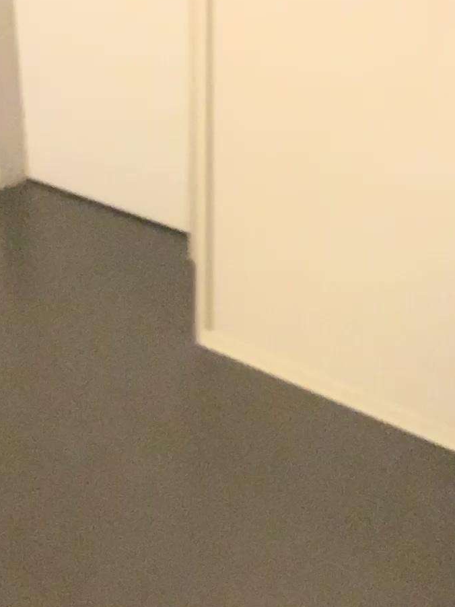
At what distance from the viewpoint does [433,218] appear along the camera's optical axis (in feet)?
7.67

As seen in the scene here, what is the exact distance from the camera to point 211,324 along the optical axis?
2.89m

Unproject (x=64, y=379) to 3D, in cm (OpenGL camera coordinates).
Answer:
(-41, -19, -277)

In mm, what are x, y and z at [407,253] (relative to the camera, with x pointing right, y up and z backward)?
(401, 112, -2411)

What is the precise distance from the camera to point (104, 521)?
89.3 inches

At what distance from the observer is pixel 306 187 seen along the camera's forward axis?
2.53 m

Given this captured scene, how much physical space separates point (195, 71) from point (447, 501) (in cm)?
115

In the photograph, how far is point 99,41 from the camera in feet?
11.7

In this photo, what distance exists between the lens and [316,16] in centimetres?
234

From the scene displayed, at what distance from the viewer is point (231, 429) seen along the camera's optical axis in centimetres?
258

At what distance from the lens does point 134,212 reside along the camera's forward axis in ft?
12.1

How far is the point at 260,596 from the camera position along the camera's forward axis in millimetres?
2067

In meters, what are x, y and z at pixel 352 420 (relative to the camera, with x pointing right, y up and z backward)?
(0.30, -0.28, -2.63)
